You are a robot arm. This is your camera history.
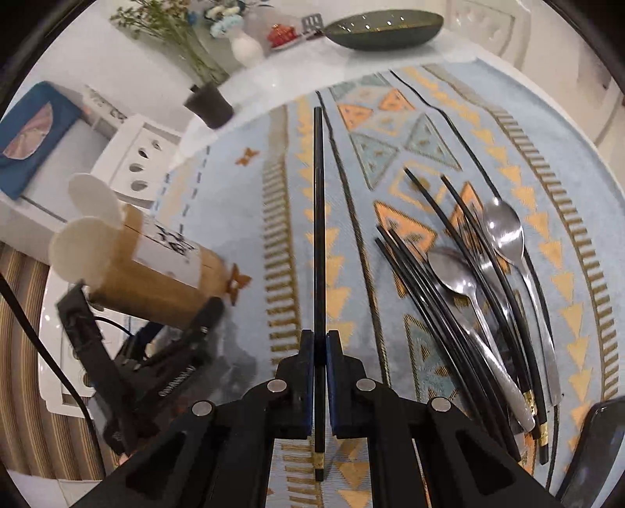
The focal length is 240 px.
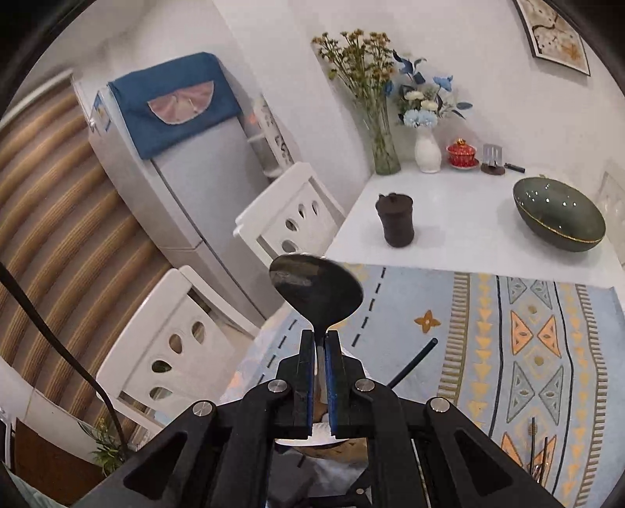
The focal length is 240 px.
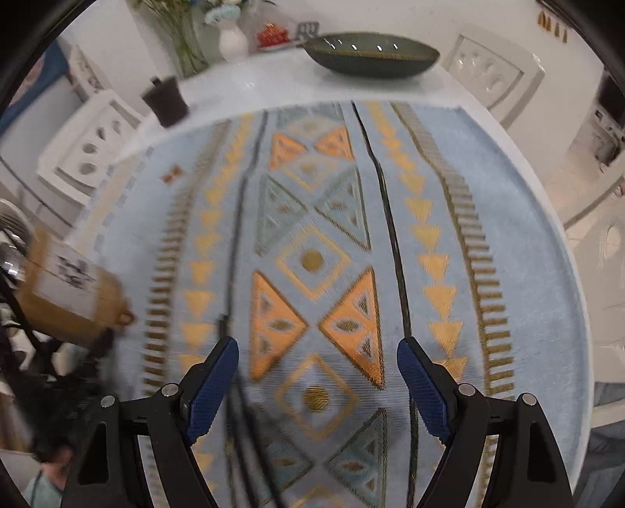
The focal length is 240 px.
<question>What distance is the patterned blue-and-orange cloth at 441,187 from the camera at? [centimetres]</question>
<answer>19.1 cm</answer>
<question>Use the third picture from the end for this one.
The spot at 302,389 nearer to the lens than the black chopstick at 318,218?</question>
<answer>Yes</answer>
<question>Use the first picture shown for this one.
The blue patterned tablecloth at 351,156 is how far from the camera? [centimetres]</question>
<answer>22.3 cm</answer>
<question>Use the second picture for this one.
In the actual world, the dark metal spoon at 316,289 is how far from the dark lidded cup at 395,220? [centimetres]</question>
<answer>38.7 cm</answer>
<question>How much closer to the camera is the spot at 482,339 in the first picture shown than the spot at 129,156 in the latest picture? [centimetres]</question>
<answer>20.1 cm</answer>
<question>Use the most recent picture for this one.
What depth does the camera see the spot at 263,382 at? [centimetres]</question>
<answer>15.2 cm</answer>
